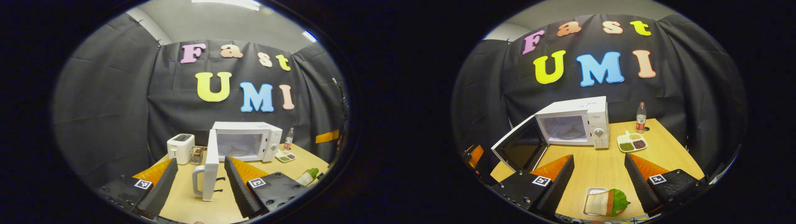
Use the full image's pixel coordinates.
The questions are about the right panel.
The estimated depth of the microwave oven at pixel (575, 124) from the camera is 24.5 inches.
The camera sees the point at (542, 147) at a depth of 19.2 inches.
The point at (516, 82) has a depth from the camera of 27.3 inches.
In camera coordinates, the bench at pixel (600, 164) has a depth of 15.8 inches.
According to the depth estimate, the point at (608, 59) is 26.2 inches from the camera.
